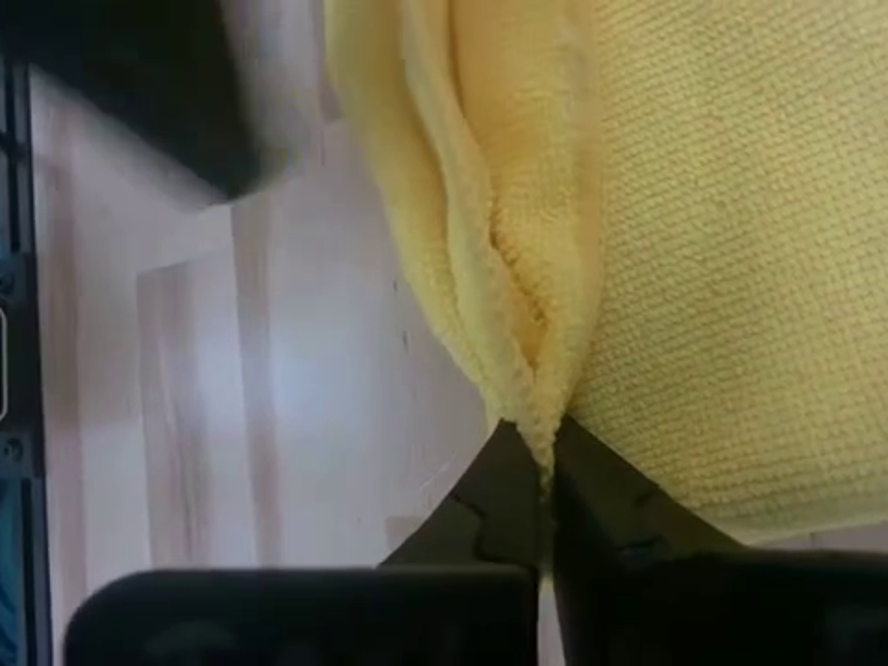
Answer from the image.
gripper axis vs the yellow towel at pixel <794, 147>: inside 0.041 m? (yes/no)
no
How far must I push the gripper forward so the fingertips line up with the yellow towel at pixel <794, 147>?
0.010 m
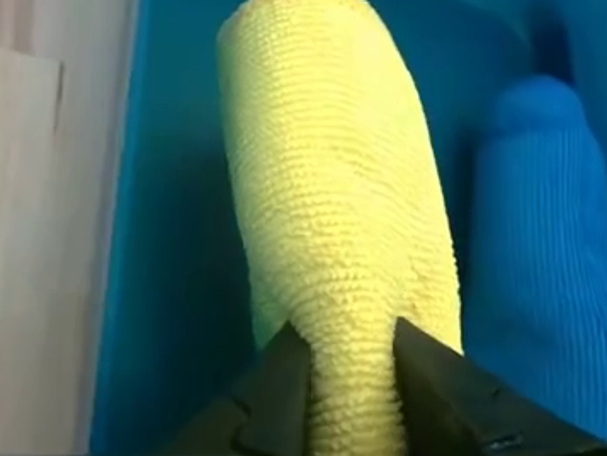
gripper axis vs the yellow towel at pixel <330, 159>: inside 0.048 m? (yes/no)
yes
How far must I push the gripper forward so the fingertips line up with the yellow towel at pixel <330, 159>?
0.006 m
